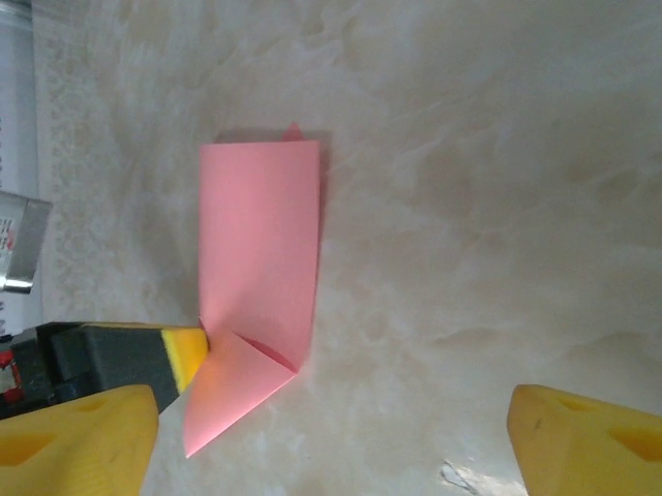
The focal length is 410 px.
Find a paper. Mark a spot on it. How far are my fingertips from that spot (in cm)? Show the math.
Where the fingertips would meet: at (333, 405), depth ≈ 9.3 cm
Paper: at (259, 238), depth ≈ 20.1 cm
Forward = object depth − fingertip depth = 20.1 − 9.3 = 10.8 cm
Right of the fingertips ≈ -3.6 cm
Down from the fingertips ≈ -4.2 cm
Total distance = √(forward² + right² + down²) = √(10.8² + (-3.6)² + (-4.2)²) = 12.1 cm
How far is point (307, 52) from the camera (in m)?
0.181
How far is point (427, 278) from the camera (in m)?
0.141
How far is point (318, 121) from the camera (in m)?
0.178
